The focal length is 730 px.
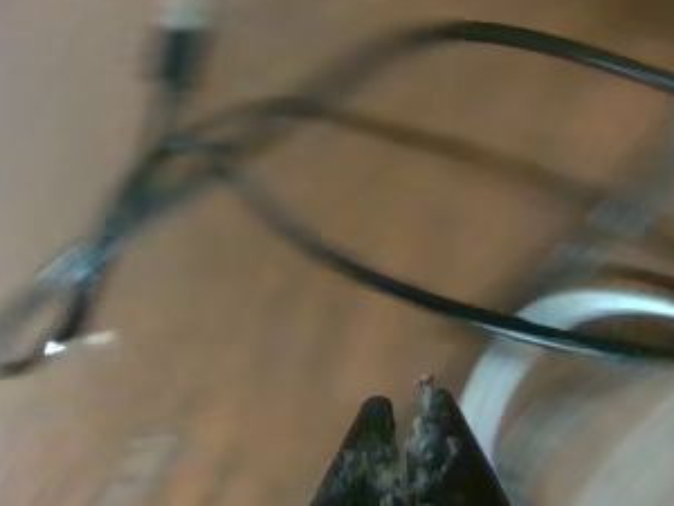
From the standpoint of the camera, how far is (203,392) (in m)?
0.276

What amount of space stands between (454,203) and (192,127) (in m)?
0.109

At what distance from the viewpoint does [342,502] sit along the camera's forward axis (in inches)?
2.74

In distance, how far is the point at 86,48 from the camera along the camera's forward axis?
0.294 meters

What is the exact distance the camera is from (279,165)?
0.239 meters

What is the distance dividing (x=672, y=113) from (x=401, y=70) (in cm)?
7.7

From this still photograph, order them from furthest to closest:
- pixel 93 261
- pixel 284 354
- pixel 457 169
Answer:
pixel 93 261 > pixel 284 354 > pixel 457 169

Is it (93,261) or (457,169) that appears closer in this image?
(457,169)

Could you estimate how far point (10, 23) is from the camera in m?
0.326

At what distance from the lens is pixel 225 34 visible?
0.247 meters

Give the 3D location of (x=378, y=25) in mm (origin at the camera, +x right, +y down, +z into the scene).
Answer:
(12, -67, 210)

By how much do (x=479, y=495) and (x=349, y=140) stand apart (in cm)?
16.3

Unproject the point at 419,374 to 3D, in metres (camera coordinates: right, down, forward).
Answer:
(0.025, 0.036, 0.217)

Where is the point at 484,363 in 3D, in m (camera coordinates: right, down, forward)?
(0.041, 0.030, 0.203)

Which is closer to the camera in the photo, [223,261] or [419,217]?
[419,217]

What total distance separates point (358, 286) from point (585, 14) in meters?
0.103

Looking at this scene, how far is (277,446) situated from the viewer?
0.256 meters

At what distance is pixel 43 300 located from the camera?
1.094 feet

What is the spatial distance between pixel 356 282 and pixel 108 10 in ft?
0.494

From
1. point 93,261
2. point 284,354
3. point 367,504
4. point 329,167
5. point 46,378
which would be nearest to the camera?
point 367,504

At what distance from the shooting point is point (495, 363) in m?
0.201

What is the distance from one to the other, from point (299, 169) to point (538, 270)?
85mm

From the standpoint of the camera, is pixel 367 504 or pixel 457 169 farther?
pixel 457 169
